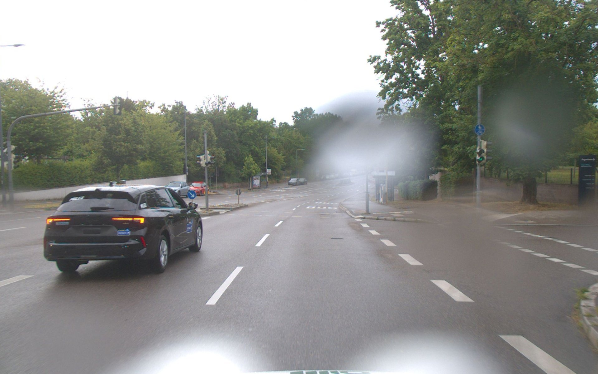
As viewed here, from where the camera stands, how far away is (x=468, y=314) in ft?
20.3

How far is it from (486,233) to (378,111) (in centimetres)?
2414

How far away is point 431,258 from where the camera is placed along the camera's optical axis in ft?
34.8

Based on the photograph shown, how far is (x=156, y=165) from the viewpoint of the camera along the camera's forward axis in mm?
63473

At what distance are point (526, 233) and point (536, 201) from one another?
944 centimetres

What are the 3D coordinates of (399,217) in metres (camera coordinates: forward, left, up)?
(21.98, -4.19, -1.38)

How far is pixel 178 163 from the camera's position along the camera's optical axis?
7114cm

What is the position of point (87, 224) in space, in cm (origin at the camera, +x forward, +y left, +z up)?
(669, 287, -51)

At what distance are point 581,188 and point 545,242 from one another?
11.0m

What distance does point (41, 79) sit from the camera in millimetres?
43278

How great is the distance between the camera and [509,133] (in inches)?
982

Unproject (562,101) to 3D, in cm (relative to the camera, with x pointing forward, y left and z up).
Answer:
(2204, -1132, 346)

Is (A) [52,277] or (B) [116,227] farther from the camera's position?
(A) [52,277]

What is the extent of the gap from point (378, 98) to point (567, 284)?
30.8m

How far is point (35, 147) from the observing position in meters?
40.7

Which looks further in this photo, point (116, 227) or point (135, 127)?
point (135, 127)

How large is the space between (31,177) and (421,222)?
3237cm

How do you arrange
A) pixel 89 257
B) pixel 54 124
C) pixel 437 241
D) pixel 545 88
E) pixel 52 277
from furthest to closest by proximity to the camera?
pixel 54 124, pixel 545 88, pixel 437 241, pixel 52 277, pixel 89 257

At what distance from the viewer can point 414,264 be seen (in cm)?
973

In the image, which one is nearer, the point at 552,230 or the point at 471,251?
the point at 471,251

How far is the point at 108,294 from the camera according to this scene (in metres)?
6.93

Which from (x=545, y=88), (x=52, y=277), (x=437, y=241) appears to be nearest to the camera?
(x=52, y=277)

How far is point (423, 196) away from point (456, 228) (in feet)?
87.1
